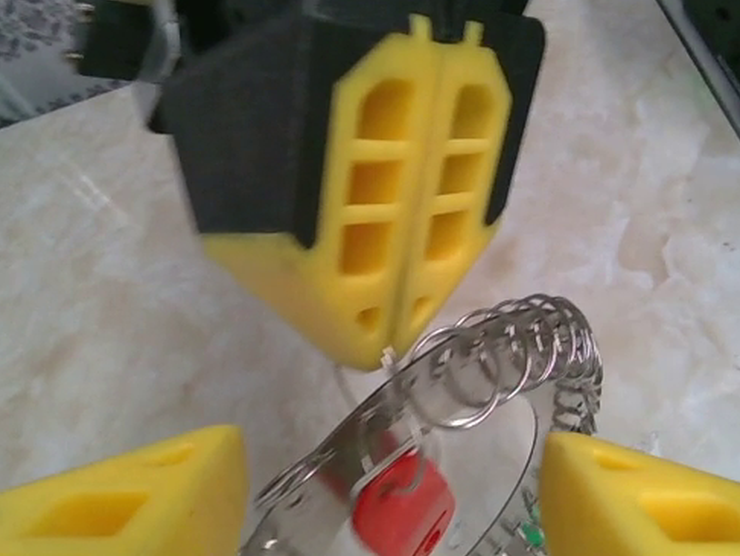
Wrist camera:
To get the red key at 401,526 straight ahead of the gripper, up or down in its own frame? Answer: down
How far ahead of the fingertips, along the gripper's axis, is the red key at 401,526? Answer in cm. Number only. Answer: 1.7
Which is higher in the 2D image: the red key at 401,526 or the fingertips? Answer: the fingertips
